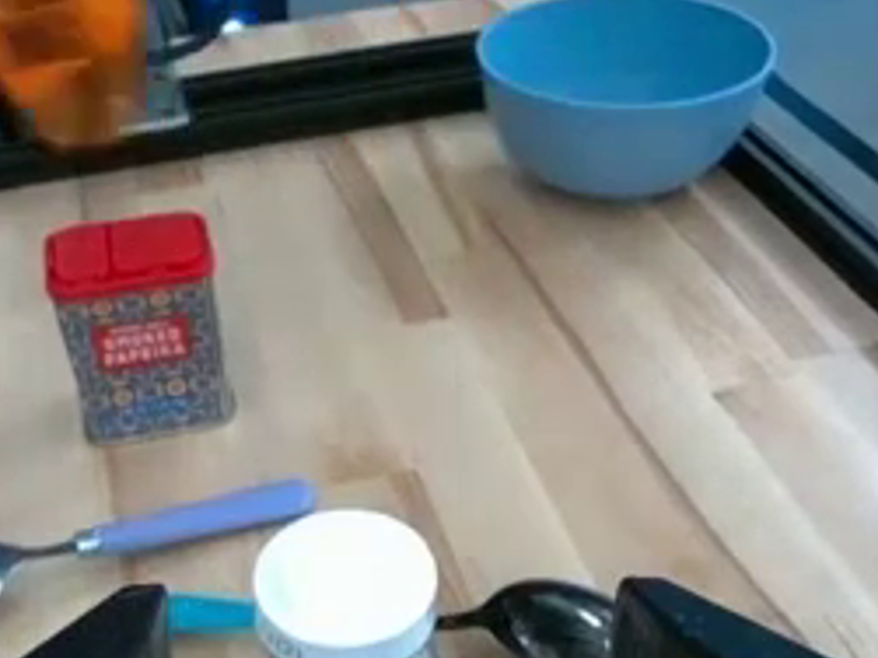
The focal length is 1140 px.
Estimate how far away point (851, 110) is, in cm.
250.1
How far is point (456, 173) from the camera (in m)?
0.64
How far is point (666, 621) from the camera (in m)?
0.10
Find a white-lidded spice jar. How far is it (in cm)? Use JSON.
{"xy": [341, 575], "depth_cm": 27.8}
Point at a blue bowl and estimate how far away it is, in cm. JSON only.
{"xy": [631, 71], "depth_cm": 64.0}
